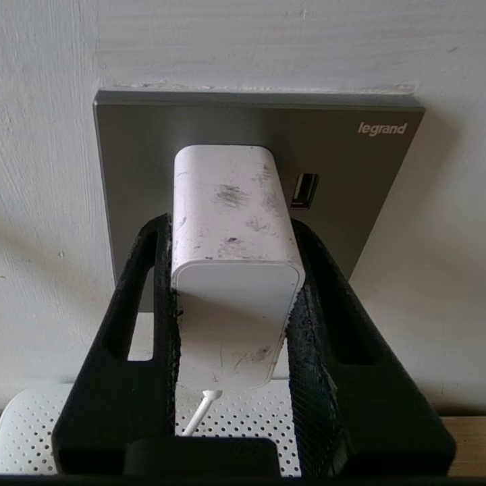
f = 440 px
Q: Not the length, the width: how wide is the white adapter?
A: 1.1 inches
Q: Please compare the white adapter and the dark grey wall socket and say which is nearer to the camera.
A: the white adapter
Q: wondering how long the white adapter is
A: 2.7 inches
